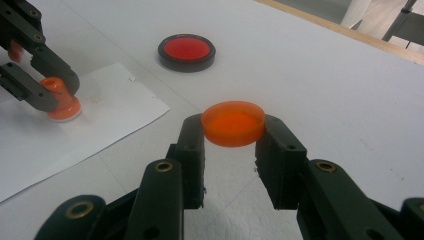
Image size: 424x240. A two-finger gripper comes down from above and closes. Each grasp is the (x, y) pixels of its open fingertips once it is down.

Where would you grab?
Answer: [[150, 54], [223, 56]]

